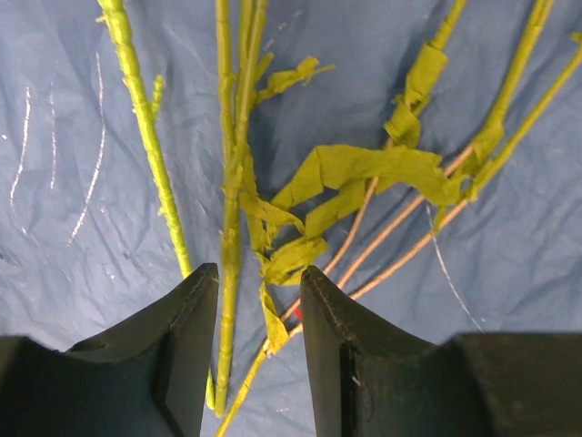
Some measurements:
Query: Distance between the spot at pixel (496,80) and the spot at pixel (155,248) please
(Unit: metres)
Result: 0.144 meters.
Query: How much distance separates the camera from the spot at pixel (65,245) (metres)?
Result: 0.182 meters.
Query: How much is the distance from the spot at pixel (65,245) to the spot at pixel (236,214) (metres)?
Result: 0.096 meters.
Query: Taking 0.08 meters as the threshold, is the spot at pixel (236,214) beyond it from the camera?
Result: Yep.
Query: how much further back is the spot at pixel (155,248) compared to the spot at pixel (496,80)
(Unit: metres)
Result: 0.052 meters.
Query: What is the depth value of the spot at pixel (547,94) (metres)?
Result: 0.116 meters.
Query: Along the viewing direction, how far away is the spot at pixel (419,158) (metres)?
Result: 0.127 meters.
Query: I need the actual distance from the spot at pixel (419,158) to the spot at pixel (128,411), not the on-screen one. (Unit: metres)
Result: 0.107 meters.
